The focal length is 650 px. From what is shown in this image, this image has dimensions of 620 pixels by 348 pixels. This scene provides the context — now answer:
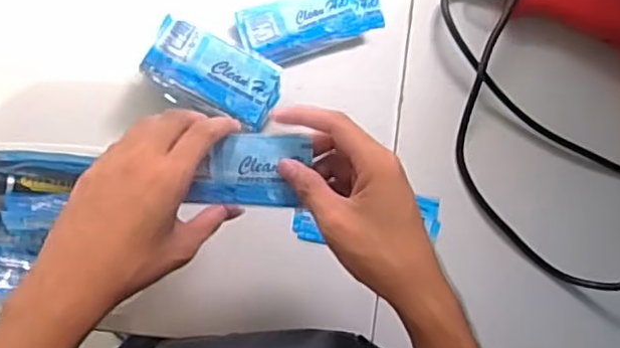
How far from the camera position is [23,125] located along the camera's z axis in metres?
0.53

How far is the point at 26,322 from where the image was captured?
0.36 m

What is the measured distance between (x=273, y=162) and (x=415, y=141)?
0.552 ft

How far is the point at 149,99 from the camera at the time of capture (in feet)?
1.77

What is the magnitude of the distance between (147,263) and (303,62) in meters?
0.24

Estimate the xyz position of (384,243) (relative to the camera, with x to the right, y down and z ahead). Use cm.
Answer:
(4.4, 4.1, 38.4)

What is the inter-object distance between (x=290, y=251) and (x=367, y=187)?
0.16 m

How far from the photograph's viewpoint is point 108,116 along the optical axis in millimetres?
536

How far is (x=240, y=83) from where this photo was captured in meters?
0.51

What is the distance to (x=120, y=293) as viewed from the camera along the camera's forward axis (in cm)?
37.9

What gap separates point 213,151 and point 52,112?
16.6 centimetres

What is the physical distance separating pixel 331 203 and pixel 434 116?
19.6 centimetres

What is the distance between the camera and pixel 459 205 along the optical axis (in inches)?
22.07

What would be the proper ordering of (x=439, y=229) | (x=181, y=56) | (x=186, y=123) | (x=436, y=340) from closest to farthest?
(x=436, y=340)
(x=186, y=123)
(x=181, y=56)
(x=439, y=229)

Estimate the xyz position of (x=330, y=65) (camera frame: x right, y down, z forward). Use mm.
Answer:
(17, -93, 561)

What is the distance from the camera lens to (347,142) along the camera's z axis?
16.06 inches

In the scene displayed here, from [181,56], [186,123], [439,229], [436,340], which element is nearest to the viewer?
[436,340]

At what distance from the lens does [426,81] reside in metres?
0.56

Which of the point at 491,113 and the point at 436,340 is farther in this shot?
the point at 491,113

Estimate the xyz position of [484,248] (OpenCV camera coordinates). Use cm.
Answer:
(14.9, 6.4, 55.7)

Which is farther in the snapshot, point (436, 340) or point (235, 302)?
point (235, 302)

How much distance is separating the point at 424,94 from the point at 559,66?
0.13 meters

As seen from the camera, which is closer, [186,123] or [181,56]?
[186,123]
